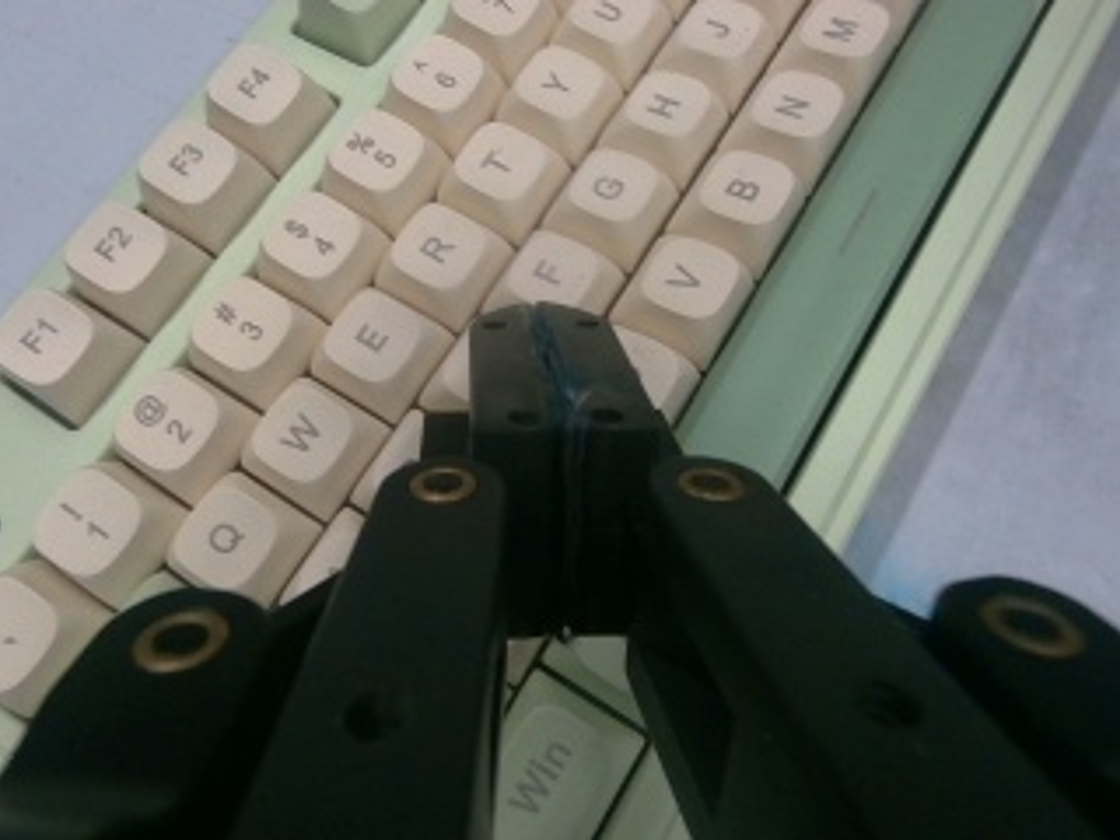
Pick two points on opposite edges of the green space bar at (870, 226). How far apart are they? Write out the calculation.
Actual span ~ 1.7 cm
Opposite edges: (812, 195), (911, 248)
Span in pixels = sqrt((911 - 812)**2 + (248 - 195)**2) = 112 px
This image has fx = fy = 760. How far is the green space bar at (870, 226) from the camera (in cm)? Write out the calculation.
Distance from the camera = focal length * actual span / span in pixels = 760 * 1.7 / 112 = 11.5 cm
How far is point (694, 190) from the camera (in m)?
0.125
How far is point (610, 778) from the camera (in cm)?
9.8
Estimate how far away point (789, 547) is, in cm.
6.8
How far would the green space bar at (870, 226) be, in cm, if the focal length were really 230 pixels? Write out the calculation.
Distance from the camera = focal length * actual span / span in pixels = 230 * 1.7 / 112 = 3.5 cm
